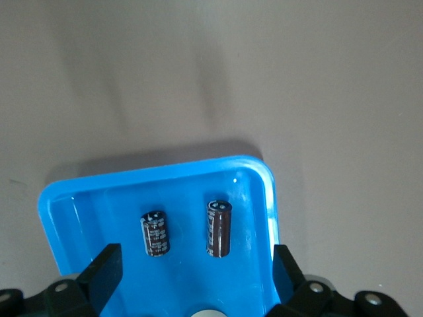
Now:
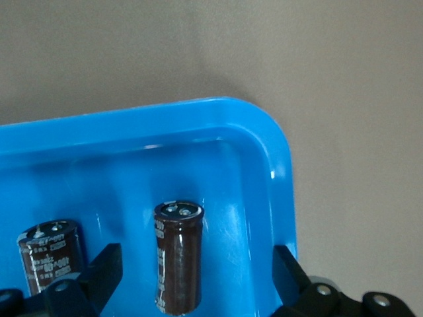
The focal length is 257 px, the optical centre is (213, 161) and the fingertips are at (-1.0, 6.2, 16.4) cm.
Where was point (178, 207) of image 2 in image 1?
[218, 204]
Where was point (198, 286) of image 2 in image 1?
[228, 243]
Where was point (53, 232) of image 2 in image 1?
[155, 217]
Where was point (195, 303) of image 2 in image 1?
[227, 252]
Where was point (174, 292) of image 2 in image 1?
[217, 245]
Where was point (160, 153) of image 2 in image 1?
[207, 177]
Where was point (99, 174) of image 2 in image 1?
[174, 189]
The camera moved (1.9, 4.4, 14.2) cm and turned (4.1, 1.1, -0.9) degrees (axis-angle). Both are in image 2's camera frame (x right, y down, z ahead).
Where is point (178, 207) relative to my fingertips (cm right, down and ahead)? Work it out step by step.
Same point in image 1: (218, 204)
Lens distortion: small
With the camera's turn undone = (218, 204) rotated by (-4.1, -1.1, 0.9) degrees = (212, 223)
Shift in x = 212 - 178 = 34 px
Pixels from centre = 212 - 213 = -1 px
Depth = (focal length * move right - pixels from centre * move ahead) / shift = (257 * 1.9 - (-1) * 14.2) / 34 = (488.3 - (-14.2)) / 34 = 502.5 / 34 = 14.8 cm
Right of the camera = (x - centre x) * depth / focal length = (178 - 213) * 14.8 / 257 = -2.0 cm
Down from the camera = (y - centre y) * depth / focal length = (207 - 161) * 14.8 / 257 = 2.6 cm
Offset = (right, down, depth) - fingertips = (-2.0, 2.6, 14.8) - (-1.0, 6.2, 16.4) = (-1.0, -3.6, -1.6) cm
Between the fingers? no
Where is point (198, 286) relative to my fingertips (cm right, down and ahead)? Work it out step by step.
Same point in image 1: (228, 243)
Lens distortion: small
With the camera's turn undone = (228, 243) rotated by (-4.1, -1.1, 0.9) degrees = (222, 264)
Shift in x = 222 - 198 = 24 px
Pixels from centre = 222 - 213 = 9 px
Depth = (focal length * move right - pixels from centre * move ahead) / shift = (257 * 1.9 - 9 * 14.2) / 24 = (488.3 - 127.8) / 24 = 360.5 / 24 = 15.0 cm
Right of the camera = (x - centre x) * depth / focal length = (198 - 213) * 15.0 / 257 = -0.9 cm
Down from the camera = (y - centre y) * depth / focal length = (286 - 161) * 15.0 / 257 = 7.3 cm
Offset = (right, down, depth) - fingertips = (-0.9, 7.3, 15.0) - (-1.0, 6.2, 16.4) = (0.1, 1.1, -1.4) cm
Between the fingers? maybe
